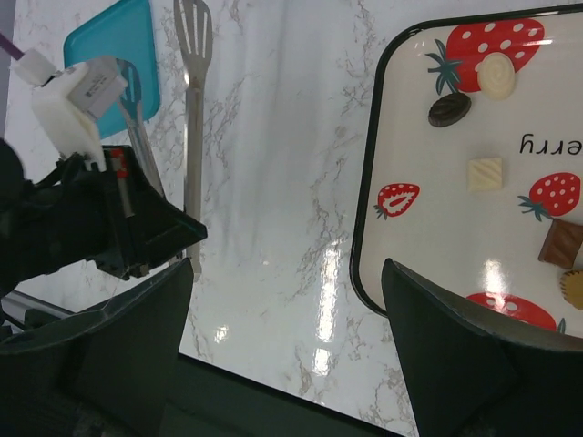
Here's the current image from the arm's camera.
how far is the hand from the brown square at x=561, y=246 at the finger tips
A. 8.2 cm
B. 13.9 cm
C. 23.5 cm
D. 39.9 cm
C.
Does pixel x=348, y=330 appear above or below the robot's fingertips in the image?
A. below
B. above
A.
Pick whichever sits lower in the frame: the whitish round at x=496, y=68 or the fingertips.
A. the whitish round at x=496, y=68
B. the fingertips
B.
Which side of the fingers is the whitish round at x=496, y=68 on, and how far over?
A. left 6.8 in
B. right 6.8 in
B.
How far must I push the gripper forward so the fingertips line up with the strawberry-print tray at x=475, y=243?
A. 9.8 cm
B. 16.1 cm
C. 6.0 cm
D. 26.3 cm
A.
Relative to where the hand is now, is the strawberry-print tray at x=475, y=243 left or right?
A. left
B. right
B.
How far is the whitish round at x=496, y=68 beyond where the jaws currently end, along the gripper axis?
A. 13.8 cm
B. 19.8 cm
B.
